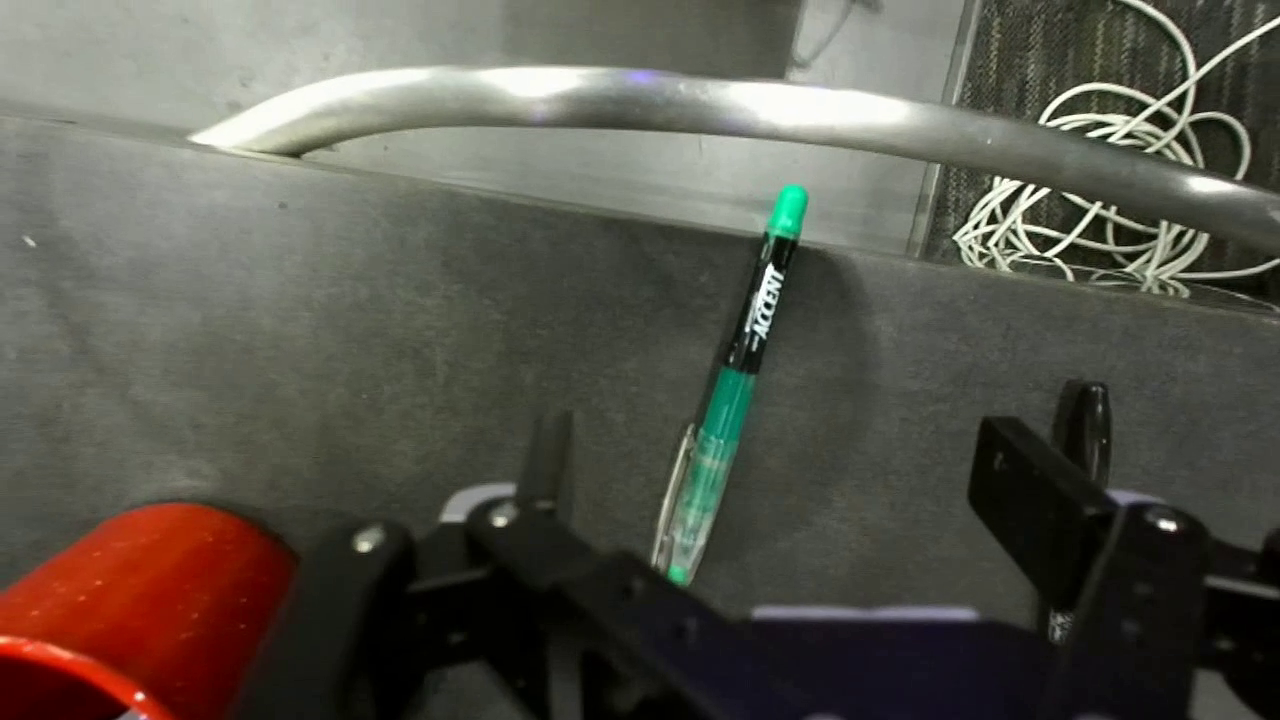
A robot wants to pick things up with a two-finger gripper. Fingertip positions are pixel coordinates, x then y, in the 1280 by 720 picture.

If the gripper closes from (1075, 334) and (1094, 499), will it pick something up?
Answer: Yes

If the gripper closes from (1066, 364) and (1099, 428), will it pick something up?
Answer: No

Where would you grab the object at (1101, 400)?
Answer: [[1033, 428], [1131, 411]]

